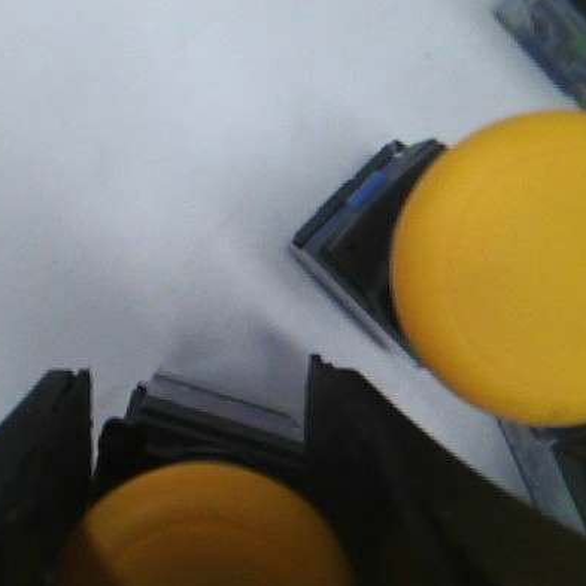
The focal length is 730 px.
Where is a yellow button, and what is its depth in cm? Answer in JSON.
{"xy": [531, 251], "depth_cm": 8.6}
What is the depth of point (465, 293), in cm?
8.6
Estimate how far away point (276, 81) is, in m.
0.161
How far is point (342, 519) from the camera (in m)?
0.105
